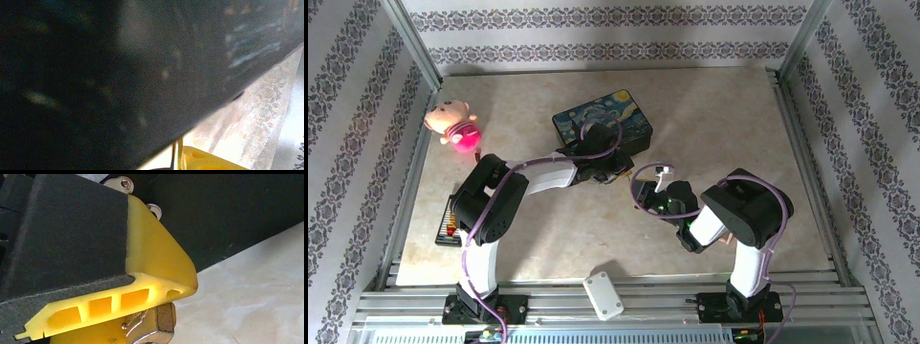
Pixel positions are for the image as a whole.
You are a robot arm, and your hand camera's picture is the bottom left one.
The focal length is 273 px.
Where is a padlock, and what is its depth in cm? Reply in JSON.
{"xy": [155, 330], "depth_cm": 9.5}
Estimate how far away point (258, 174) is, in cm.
13.1
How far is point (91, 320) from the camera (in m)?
0.090
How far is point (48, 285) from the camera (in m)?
0.070
